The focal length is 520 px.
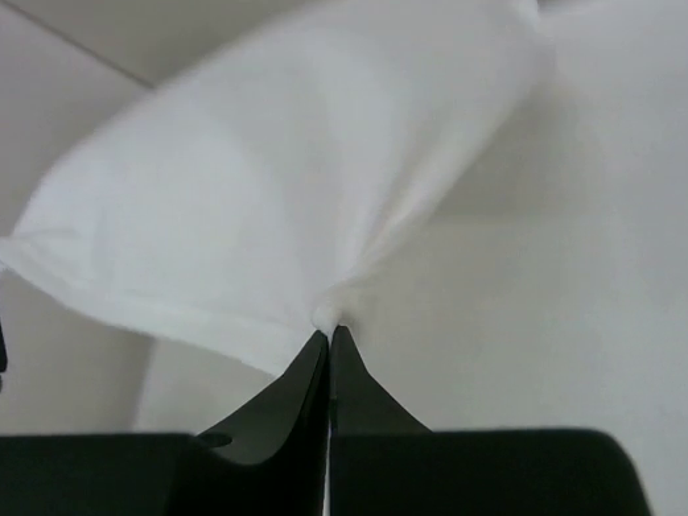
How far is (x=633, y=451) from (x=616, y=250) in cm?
14.1

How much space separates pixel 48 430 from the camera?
28.33 inches

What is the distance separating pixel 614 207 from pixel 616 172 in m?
0.030

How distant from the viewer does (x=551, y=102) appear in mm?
456

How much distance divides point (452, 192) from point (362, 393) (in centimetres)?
42.6

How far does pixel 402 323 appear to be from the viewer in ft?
1.605

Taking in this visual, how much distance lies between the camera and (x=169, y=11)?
642mm

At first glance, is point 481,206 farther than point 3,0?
No

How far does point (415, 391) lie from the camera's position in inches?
17.95

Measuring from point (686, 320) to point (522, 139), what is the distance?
0.208 metres

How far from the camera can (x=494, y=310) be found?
0.429 meters

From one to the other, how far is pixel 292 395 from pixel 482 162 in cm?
43.1

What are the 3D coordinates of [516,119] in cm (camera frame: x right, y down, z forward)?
(15.8, -12.7, 47.6)

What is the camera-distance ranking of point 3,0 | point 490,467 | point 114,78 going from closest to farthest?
1. point 490,467
2. point 3,0
3. point 114,78

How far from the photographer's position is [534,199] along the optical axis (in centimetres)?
43.7

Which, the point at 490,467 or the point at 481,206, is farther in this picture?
the point at 481,206

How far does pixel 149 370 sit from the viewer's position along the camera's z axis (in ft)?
2.647

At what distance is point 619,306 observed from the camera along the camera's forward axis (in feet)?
1.191

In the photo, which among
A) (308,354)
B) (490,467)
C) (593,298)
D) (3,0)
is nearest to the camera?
(490,467)

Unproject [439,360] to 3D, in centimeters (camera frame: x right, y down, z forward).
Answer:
(8.3, 9.0, 44.9)

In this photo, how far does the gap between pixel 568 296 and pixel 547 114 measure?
0.553 feet

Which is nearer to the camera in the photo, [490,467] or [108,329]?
[490,467]

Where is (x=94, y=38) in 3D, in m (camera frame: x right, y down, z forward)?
(-0.352, -0.309, 0.738)
